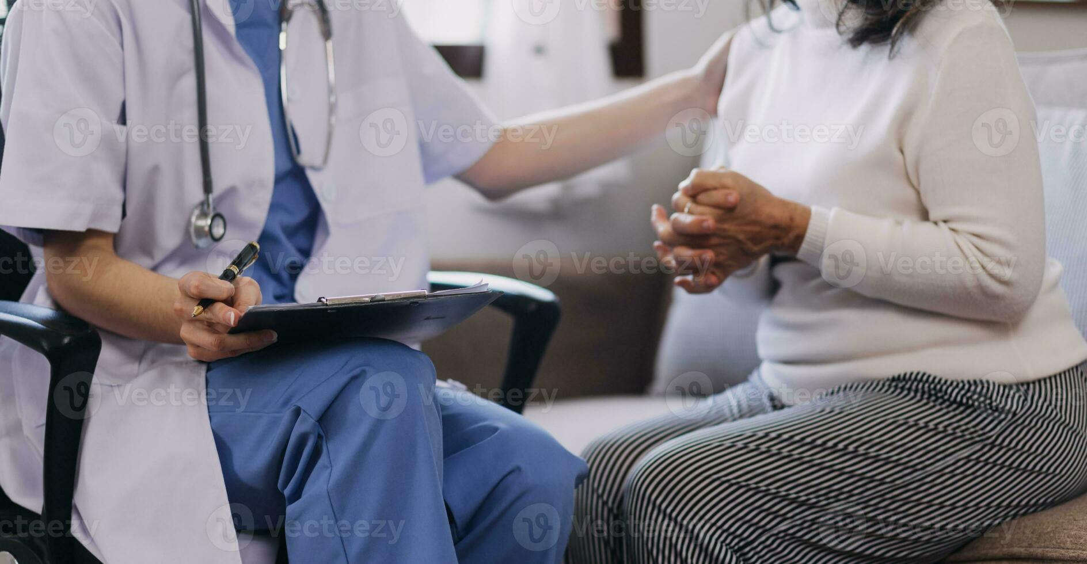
<question>What's the straight distance from the clipboard clip near [373, 298] over to the black pen near [232, 272]?</question>
<answer>0.5 ft</answer>
